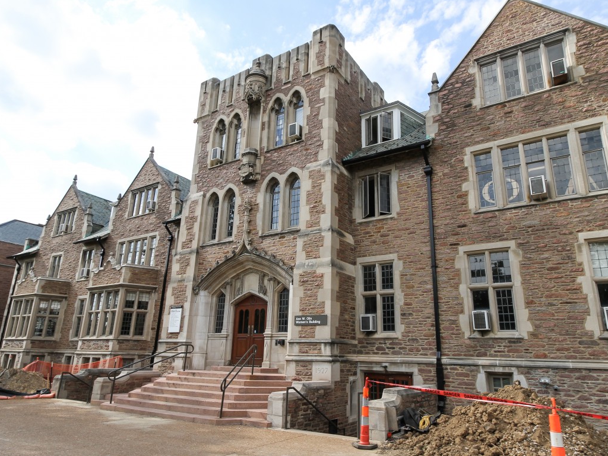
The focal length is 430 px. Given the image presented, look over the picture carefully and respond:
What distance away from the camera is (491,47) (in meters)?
13.8

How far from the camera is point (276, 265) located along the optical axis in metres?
15.3

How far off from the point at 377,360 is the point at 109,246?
60.9ft

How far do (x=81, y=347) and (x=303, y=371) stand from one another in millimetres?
14808

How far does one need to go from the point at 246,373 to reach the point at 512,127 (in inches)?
451

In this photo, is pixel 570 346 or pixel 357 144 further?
pixel 357 144

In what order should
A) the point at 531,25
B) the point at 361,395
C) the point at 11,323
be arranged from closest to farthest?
the point at 361,395 < the point at 531,25 < the point at 11,323

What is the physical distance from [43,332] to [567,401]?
27.0m

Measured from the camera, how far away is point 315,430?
1177 centimetres

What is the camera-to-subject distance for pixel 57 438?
863cm

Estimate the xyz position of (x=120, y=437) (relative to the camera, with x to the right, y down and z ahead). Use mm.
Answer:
(-3798, 4352, 8946)

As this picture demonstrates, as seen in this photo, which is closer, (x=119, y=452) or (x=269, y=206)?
(x=119, y=452)

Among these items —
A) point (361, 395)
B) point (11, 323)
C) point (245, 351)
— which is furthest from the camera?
point (11, 323)

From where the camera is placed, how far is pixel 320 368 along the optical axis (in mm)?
13111

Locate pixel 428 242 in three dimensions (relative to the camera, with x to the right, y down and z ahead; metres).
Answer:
(3.98, 0.46, 13.38)

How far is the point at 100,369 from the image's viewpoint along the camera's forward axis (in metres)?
17.4

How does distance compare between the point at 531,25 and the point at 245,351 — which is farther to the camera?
the point at 245,351

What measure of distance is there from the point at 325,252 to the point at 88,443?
8.23 meters

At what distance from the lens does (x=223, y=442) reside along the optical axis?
8.77 meters

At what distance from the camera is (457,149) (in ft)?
44.7

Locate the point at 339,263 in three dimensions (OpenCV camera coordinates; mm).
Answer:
(1201, 1202, 14214)

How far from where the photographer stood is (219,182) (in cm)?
1834

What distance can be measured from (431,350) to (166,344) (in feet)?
34.2
